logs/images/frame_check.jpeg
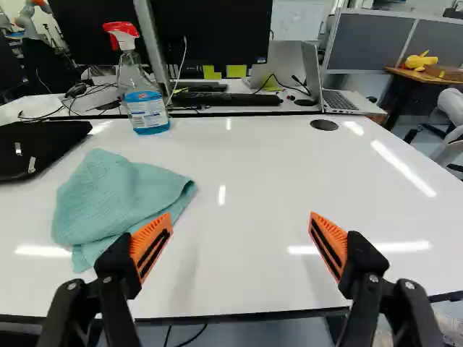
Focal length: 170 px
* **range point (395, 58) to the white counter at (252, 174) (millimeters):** 1988
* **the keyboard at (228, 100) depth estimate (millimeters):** 696
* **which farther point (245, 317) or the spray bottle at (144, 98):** spray bottle at (144, 98)
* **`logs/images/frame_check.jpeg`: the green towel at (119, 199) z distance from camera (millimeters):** 280
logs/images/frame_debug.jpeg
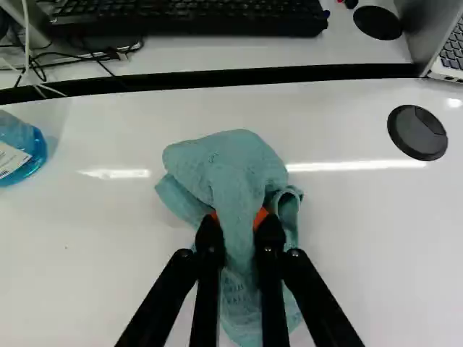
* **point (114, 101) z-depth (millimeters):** 254
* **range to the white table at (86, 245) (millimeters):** 199
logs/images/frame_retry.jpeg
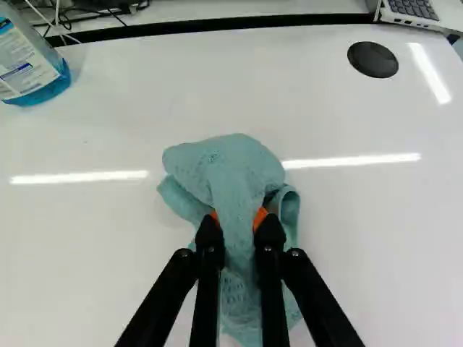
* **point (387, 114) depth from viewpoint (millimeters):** 259
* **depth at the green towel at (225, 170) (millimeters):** 125
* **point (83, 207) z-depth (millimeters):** 215
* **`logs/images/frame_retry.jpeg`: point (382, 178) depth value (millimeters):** 227
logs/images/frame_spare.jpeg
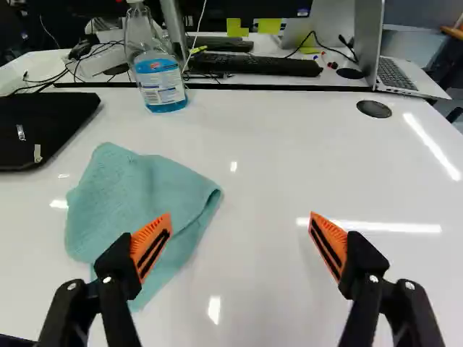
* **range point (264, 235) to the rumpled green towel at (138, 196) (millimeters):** 191
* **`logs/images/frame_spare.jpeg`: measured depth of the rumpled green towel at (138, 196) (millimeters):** 251
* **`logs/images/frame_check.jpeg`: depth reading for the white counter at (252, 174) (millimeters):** 379
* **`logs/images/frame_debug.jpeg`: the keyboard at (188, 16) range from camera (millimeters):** 250
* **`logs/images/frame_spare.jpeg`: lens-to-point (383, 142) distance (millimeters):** 384
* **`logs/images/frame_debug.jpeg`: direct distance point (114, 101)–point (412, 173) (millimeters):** 429
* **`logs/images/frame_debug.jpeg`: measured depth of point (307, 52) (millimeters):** 272
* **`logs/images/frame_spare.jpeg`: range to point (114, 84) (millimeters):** 555
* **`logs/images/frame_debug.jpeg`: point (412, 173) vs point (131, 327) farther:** point (412, 173)
